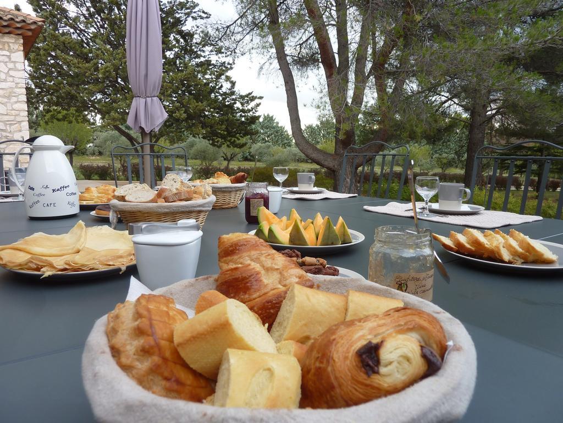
the cloth placemat at (460, 220) vs the plate of melon slices at (305, 233) bigger: the cloth placemat
the cloth placemat at (460, 220) distance from viewpoint: 124 cm
range to the plate of melon slices at (305, 233): 91 cm
